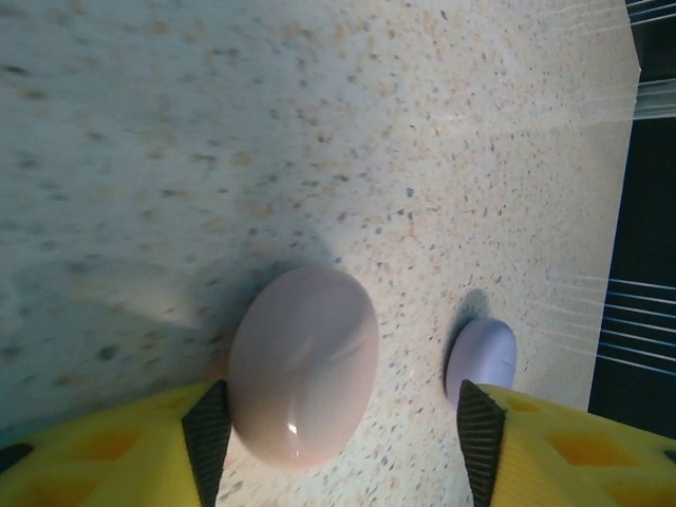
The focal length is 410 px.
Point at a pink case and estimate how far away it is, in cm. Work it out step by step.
Location: (304, 364)
Edges: (284, 465), (321, 267)
Span in pixels = sqrt((321 - 284)^2 + (465 - 267)^2) = 201 px
Physical span ≈ 4.5 cm
Depth = focal length * physical span / span in pixels = 410 * 4.5 / 201 = 9.2 cm
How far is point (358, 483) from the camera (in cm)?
15.1
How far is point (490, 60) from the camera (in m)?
0.191
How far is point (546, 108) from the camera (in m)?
0.260
